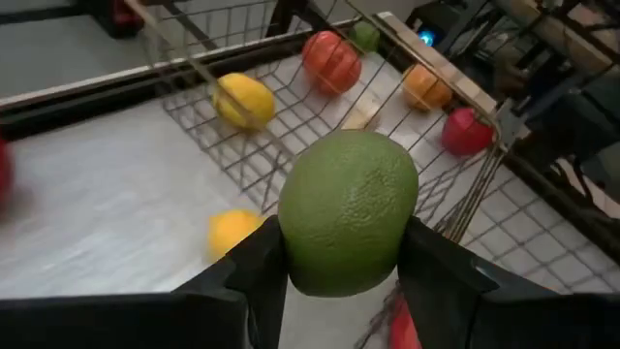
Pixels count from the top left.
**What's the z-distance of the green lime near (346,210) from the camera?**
Estimated at 3 in.

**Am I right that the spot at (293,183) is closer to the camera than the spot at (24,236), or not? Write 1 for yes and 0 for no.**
1

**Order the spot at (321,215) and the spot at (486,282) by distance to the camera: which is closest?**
It looks like the spot at (486,282) is nearer.

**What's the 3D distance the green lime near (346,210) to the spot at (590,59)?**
The distance is about 72 in.

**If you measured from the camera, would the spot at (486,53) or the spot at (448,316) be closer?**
I'd say the spot at (448,316).

